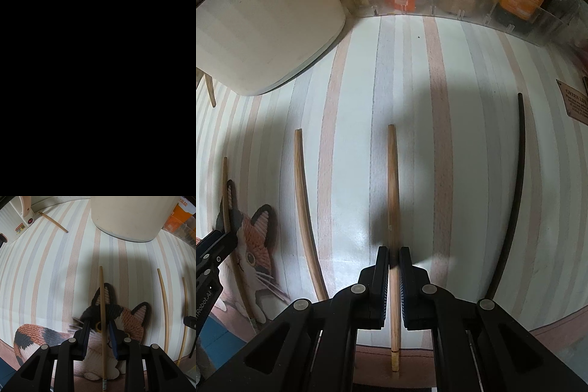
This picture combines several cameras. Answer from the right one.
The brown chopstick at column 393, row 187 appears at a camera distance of 0.117 m.
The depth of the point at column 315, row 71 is 0.120 m.
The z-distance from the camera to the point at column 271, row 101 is 0.126 m.
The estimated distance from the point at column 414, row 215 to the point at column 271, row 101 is 0.156 m.
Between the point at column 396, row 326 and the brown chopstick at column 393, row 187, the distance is 0.107 m.
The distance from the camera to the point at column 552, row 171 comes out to 0.102 m.
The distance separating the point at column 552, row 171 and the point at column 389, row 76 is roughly 0.140 m.
